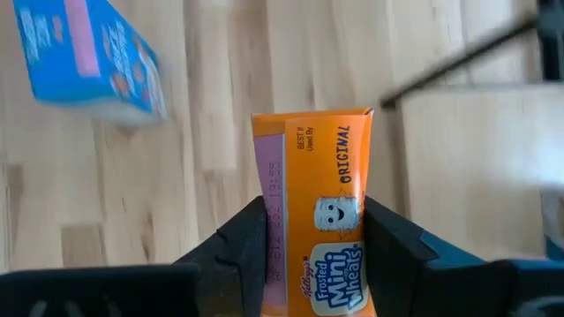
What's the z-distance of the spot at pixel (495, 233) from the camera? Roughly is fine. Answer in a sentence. The spot at pixel (495, 233) has a depth from the camera of 28 cm.
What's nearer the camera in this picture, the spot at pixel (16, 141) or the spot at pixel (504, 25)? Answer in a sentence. The spot at pixel (16, 141) and the spot at pixel (504, 25) differ in depth, and the closer of them is the spot at pixel (16, 141).
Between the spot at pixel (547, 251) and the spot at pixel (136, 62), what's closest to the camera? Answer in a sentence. Comparing the spot at pixel (547, 251) with the spot at pixel (136, 62), the nearer to the camera is the spot at pixel (136, 62).
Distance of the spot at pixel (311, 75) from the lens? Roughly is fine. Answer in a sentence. From the lens, the spot at pixel (311, 75) is about 31 cm away.
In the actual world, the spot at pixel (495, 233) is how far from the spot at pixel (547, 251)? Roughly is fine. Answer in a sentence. The spot at pixel (495, 233) and the spot at pixel (547, 251) sit about 5 cm from each other.
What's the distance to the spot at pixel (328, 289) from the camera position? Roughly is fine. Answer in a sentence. The spot at pixel (328, 289) lies at roughly 9 cm from the camera.
